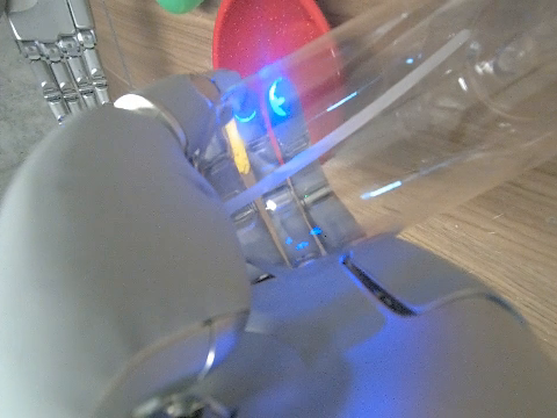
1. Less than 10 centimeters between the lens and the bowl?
No
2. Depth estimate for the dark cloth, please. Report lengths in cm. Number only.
Not found
